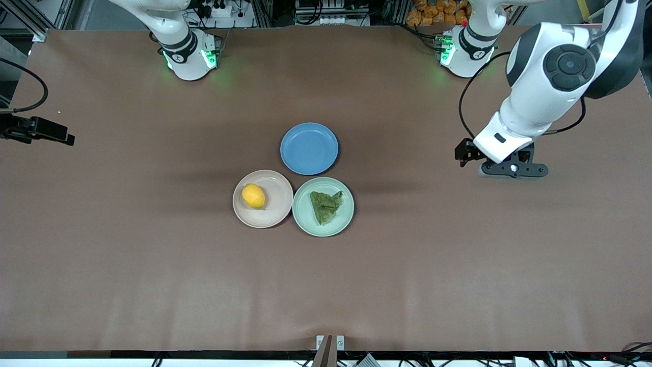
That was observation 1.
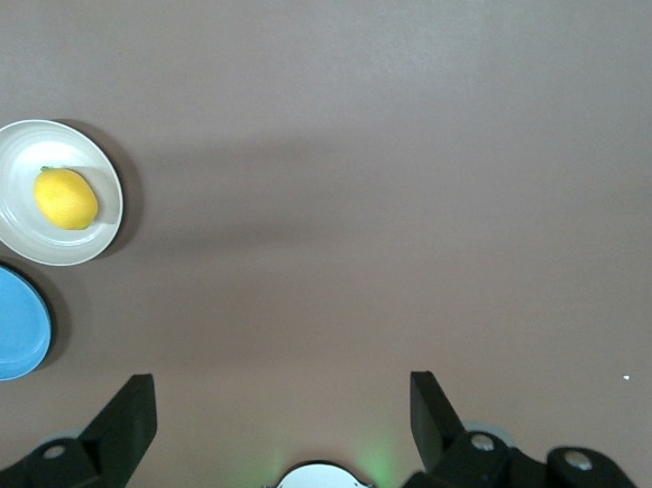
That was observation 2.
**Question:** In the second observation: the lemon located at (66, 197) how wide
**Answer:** 8.5 cm

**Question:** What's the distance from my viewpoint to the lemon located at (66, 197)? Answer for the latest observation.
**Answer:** 53.1 cm

